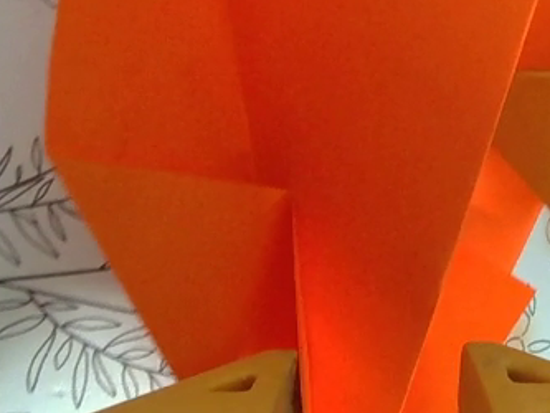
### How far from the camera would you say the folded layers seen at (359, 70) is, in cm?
9.1 cm

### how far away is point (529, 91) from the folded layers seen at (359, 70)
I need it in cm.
5.3 cm

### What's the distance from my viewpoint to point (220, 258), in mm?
105 mm

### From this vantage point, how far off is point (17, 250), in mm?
108 mm

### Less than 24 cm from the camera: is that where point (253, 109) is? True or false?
true

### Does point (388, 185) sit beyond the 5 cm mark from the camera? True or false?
true

